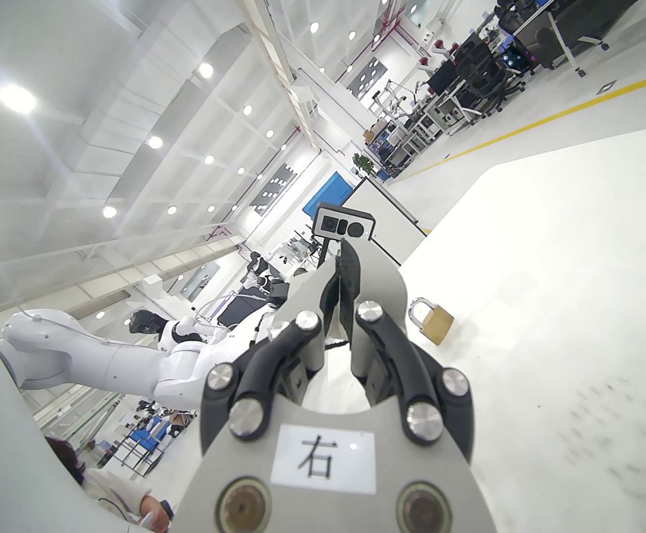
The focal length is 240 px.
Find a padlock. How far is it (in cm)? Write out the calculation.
Position in the image: (436, 323)
Opposite edges: (420, 331), (438, 305)
Apparent size = √((438 − 420)² + (331 − 305)²) = 32 px
True size ≈ 4.2 cm
Distance = focal length × true size ÷ apparent size = 240 × 4.2 ÷ 32 = 31.5 cm
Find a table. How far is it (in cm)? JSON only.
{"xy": [535, 222], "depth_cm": 31.1}
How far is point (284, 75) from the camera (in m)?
3.88
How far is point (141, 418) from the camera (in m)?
3.99
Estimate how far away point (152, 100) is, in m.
2.73
